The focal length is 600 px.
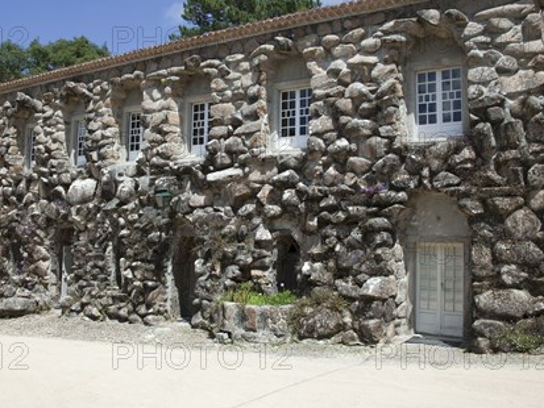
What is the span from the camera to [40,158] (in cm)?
1543

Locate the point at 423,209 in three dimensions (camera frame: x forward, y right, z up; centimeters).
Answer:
(1030, 256, -10)

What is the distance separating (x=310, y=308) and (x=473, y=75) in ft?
15.0

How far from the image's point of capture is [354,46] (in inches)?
419

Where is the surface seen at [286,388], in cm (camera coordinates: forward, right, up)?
(704, 16, -214)

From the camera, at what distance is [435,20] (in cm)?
983

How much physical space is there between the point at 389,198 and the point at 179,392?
16.1ft

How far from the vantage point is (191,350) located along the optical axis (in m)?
9.82

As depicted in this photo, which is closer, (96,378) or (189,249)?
(96,378)

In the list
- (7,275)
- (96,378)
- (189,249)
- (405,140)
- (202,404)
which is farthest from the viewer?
(7,275)

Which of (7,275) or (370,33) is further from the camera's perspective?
(7,275)

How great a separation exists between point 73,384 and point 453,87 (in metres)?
7.49

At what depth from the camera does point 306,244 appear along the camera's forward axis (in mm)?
10966

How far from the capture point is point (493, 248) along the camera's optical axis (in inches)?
361

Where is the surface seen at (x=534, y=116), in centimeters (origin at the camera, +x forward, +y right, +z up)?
(909, 390, 131)

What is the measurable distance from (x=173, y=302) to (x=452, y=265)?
592cm

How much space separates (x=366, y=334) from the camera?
9726mm

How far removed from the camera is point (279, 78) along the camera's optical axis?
11.9 meters

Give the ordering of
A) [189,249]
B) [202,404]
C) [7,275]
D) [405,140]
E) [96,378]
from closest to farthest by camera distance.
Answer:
[202,404] < [96,378] < [405,140] < [189,249] < [7,275]

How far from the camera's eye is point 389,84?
33.4ft

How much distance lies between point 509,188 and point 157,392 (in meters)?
5.85

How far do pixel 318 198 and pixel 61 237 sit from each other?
7.68m

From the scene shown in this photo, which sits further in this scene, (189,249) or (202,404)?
(189,249)
